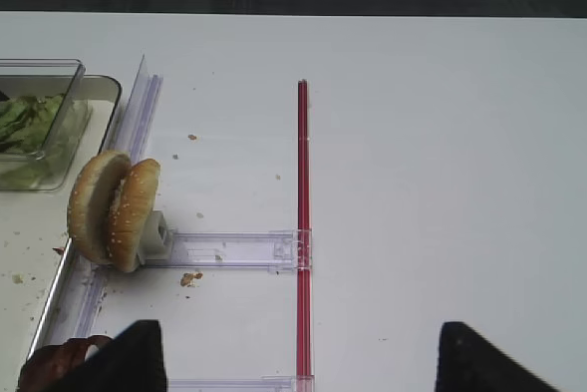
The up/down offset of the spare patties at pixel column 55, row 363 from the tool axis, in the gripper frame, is 109 millimeters down.
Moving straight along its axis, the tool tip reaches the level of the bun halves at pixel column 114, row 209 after 227 millimeters.
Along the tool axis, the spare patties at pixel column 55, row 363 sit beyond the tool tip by 142 millimeters.
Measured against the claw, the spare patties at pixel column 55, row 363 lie left.
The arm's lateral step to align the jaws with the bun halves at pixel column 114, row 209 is 131 millimeters left.
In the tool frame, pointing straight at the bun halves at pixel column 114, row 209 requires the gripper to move down.
